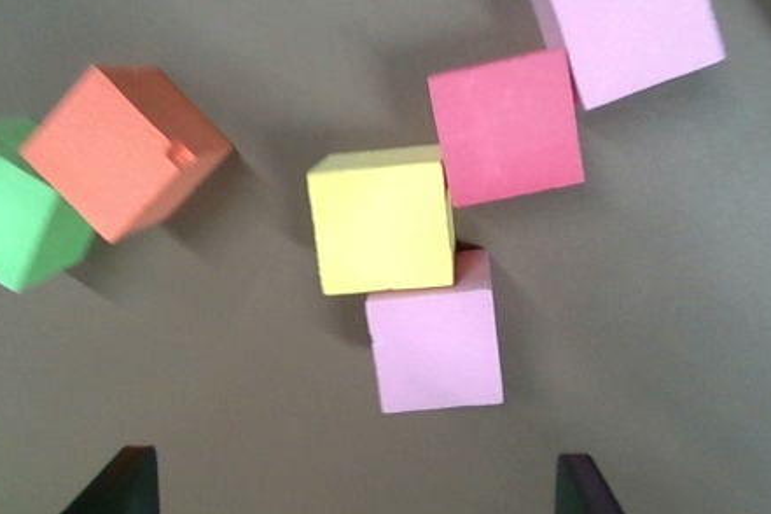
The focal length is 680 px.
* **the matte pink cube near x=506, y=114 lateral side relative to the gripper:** right
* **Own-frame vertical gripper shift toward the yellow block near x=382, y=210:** up
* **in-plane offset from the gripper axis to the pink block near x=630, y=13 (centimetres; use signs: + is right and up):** +10.5, +14.2
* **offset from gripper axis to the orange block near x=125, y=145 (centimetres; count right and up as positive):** -11.6, +8.8
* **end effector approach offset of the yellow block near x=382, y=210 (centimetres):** 15.2
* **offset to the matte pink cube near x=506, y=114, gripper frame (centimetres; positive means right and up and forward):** +5.6, +10.1, +14.1
